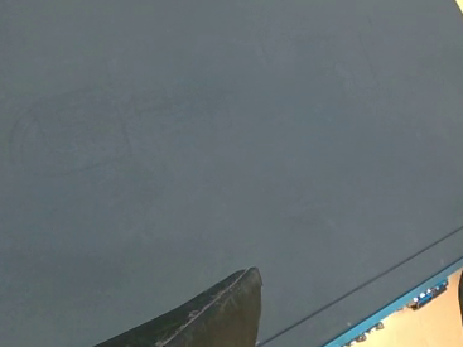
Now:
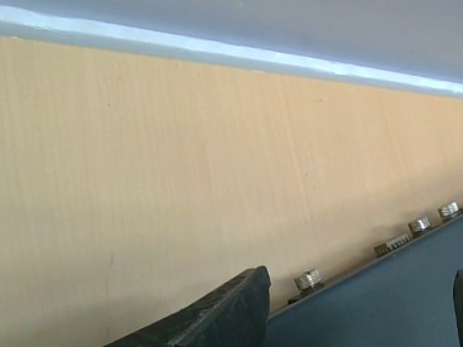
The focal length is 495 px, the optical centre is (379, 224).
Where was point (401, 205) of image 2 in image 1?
out of view
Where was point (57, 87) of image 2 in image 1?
out of view
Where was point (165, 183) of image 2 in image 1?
out of view
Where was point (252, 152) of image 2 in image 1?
out of view
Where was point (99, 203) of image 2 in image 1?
out of view
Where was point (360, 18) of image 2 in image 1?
out of view
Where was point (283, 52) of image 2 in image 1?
out of view
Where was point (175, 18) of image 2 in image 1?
out of view
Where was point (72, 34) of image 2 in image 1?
out of view
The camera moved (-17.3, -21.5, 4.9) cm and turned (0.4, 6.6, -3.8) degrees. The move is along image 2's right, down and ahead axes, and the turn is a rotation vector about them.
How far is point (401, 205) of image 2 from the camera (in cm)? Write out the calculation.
Same point in image 1: out of view, so can't triangulate
Depth by eye: about 25.9 cm
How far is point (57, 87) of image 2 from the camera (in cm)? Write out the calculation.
Same point in image 1: out of view, so can't triangulate
Depth by eye: about 17.1 cm
